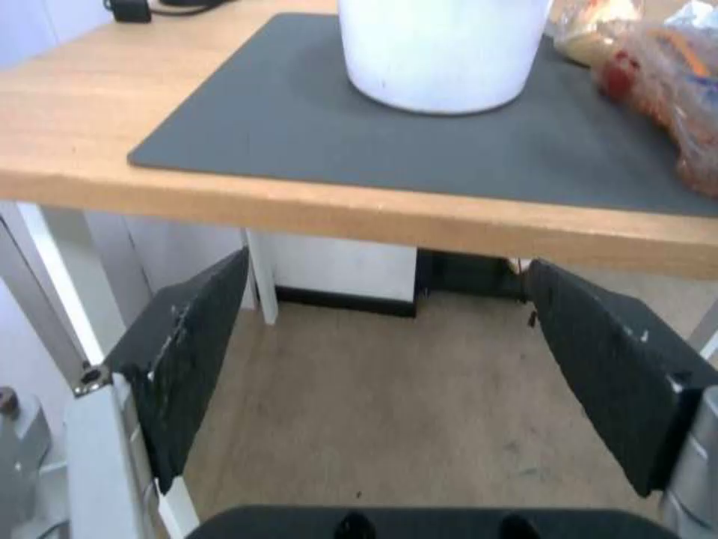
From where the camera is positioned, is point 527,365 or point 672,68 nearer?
point 672,68

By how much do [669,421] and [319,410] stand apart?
1.026 m

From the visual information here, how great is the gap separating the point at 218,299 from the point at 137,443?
3.9 centimetres

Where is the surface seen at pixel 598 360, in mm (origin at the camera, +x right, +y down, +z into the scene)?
(62, 17, 93)

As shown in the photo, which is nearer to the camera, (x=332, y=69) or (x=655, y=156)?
(x=655, y=156)

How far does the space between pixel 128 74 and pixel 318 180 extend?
1.045ft

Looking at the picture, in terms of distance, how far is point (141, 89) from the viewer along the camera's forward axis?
0.408 metres

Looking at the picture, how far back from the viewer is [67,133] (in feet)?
1.132

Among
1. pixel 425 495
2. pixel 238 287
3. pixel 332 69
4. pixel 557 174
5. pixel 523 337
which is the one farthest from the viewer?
pixel 523 337

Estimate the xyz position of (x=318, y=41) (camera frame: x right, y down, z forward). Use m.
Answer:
(-0.054, -0.234, 0.493)

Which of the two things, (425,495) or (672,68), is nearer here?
(672,68)

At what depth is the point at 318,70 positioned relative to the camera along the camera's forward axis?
42.5cm

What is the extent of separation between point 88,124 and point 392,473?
84.2cm

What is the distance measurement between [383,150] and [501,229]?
11.1cm

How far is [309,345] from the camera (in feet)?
3.884

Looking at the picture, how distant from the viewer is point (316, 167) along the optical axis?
0.296m

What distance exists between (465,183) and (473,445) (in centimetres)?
83.3

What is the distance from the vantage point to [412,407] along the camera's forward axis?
1.042 metres

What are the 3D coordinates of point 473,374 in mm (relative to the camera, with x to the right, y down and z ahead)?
(353, 237, 1104)

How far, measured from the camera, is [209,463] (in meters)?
0.958

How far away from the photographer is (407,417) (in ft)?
3.369

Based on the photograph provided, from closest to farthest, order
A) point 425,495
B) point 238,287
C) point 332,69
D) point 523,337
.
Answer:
point 238,287 → point 332,69 → point 425,495 → point 523,337

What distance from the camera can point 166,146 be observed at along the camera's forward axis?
321mm
